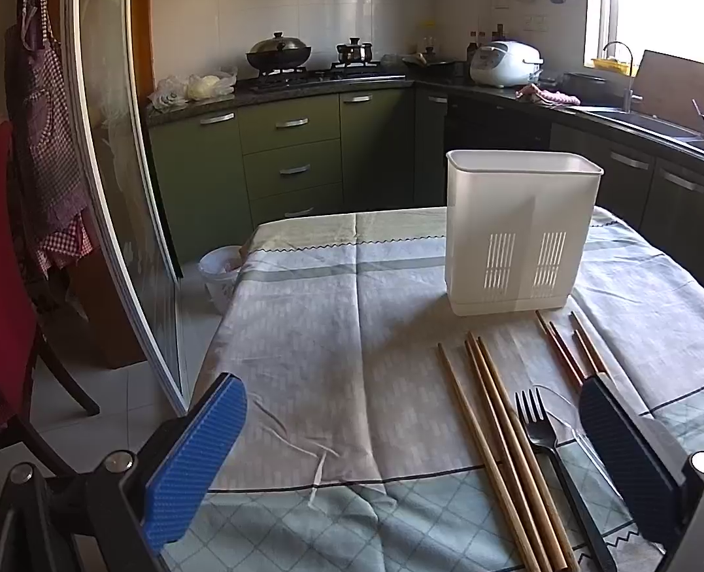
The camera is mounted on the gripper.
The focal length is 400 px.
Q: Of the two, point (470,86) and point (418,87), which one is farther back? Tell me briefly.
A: Comparing point (418,87) and point (470,86), the more distant object is point (418,87).
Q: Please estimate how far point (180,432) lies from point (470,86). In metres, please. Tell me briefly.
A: The distance separating point (180,432) and point (470,86) is roughly 1.711 m.
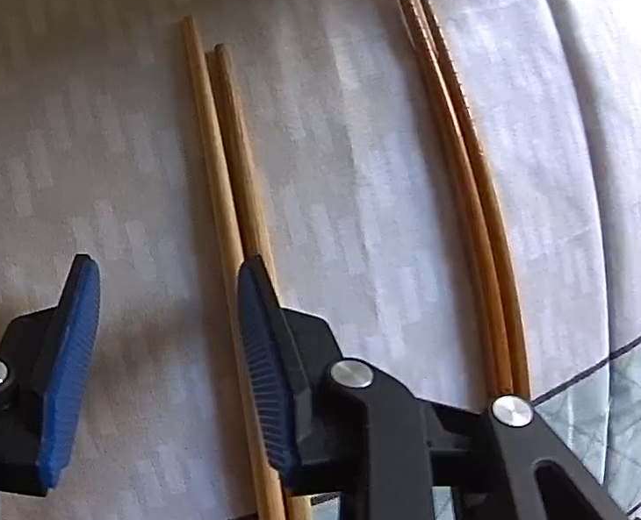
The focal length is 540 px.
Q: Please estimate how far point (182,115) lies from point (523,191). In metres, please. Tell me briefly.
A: The distance separating point (182,115) and point (523,191) is roughly 0.111 m.
